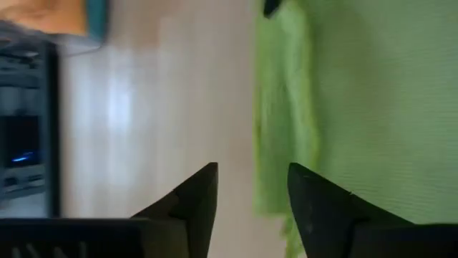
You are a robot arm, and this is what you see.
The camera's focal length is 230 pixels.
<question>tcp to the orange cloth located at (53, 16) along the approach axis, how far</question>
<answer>Roughly 0.166 meters ahead of the tips.</answer>
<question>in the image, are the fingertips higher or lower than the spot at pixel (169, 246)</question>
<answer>In the image, the fingertips appear higher than the spot at pixel (169, 246).</answer>
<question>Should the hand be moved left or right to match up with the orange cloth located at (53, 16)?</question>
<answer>I'm going with left.</answer>
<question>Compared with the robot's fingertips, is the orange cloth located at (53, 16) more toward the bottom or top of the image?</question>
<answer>The orange cloth located at (53, 16) is nearer the top of the image than the robot's fingertips.</answer>
